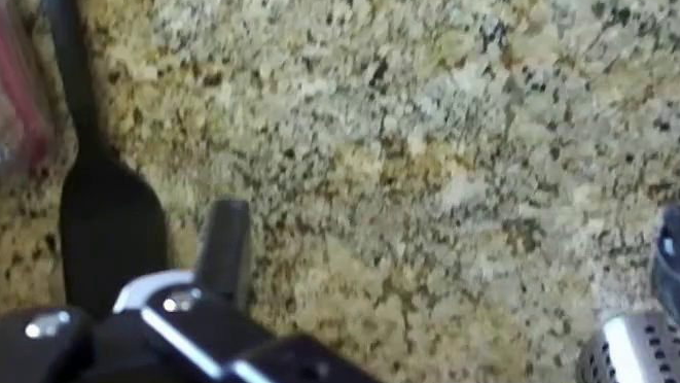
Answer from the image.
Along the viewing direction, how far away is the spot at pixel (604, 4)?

approx. 20.0 inches

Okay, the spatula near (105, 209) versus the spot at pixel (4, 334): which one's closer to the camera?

the spot at pixel (4, 334)

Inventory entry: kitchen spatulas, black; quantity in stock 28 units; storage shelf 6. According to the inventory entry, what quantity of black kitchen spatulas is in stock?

28 units

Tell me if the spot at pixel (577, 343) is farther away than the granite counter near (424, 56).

yes

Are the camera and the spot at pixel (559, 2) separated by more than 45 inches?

no

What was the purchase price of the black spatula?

The purchase price cannot be determined from the photo.

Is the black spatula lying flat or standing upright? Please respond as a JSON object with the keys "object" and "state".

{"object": "black spatula", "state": "lying flat"}

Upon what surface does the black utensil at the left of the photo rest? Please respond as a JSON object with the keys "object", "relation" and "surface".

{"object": "black utensil", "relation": "on", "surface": "speckled stone countertop"}

